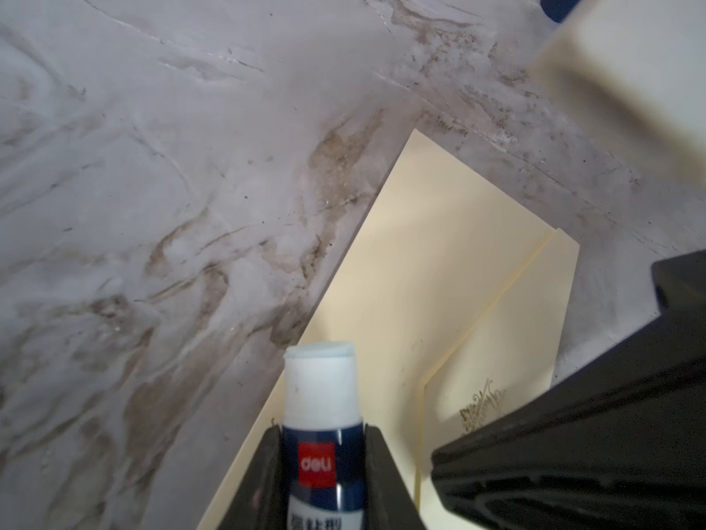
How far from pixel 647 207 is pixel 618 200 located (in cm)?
2.5

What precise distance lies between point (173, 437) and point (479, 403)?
4.70 inches

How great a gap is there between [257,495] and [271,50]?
0.18 meters

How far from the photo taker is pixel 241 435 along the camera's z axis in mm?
97

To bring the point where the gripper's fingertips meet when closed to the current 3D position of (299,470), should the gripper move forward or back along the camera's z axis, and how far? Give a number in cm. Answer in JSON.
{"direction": "back", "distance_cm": 1.8}

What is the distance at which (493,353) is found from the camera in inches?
5.48

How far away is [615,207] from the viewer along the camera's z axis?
7.91 inches

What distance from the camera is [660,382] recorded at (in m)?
0.07

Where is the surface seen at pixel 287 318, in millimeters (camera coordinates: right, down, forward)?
(-26, 20, 115)

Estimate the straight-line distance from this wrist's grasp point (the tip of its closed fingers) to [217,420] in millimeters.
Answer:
38

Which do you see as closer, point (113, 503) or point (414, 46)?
point (113, 503)

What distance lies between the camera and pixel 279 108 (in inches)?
5.69

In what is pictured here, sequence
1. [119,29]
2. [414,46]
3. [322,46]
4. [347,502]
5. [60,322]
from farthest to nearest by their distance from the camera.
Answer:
1. [414,46]
2. [322,46]
3. [119,29]
4. [60,322]
5. [347,502]

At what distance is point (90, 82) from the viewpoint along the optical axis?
4.67 inches

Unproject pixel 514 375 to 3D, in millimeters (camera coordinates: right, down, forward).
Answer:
(72, 47, 140)

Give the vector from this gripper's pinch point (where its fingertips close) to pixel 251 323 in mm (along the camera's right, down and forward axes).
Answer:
(-30, -34, 19)

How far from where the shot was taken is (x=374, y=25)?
0.18m

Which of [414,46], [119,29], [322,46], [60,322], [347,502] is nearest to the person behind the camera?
[347,502]

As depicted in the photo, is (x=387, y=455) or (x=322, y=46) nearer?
(x=387, y=455)

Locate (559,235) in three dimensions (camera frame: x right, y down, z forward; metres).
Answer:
(0.114, -0.015, 0.177)

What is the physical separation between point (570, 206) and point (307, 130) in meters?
0.16

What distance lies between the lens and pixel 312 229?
13.0 cm

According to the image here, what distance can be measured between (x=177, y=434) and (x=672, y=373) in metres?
0.13

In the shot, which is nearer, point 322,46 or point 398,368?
point 398,368

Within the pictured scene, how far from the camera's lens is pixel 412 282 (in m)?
0.14

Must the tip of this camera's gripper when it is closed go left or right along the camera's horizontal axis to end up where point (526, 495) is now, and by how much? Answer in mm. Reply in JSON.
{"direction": "right", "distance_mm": 54}

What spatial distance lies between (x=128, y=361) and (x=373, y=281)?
0.10 metres
